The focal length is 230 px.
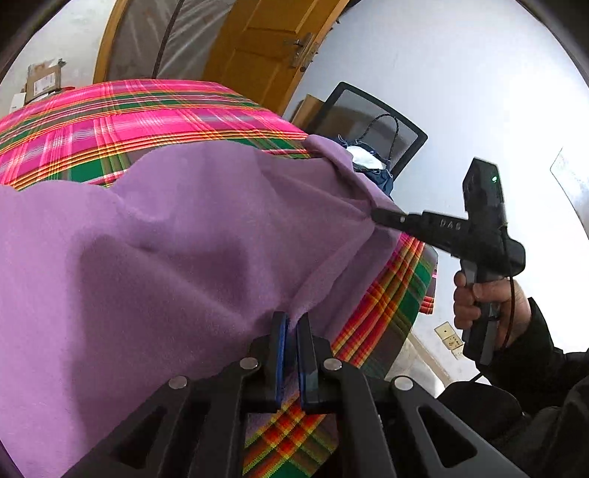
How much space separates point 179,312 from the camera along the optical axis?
0.10 metres

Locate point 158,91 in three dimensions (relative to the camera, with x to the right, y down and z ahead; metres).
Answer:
(-0.288, -0.327, 0.351)

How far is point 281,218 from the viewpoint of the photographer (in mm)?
179

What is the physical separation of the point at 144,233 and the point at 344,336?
0.471ft

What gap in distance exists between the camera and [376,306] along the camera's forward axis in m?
0.18

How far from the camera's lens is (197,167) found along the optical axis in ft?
0.47

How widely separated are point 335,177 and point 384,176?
500 mm

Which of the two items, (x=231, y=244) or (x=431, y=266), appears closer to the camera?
(x=231, y=244)

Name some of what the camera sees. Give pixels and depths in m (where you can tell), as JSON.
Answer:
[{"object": "wooden door", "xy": [264, 38]}, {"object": "plaid cloth", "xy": [119, 120], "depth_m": 0.216}]

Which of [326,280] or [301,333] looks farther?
[326,280]

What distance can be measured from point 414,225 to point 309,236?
11.1cm

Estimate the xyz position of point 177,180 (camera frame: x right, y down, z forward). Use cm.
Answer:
(-7.6, -4.0, 13.2)

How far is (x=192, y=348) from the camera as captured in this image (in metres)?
0.09

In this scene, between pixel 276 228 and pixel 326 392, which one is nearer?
pixel 326 392

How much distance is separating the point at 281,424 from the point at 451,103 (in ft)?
3.58

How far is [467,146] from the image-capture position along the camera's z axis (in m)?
0.68

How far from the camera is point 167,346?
0.09 meters

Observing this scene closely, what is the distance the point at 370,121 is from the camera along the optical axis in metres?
0.79
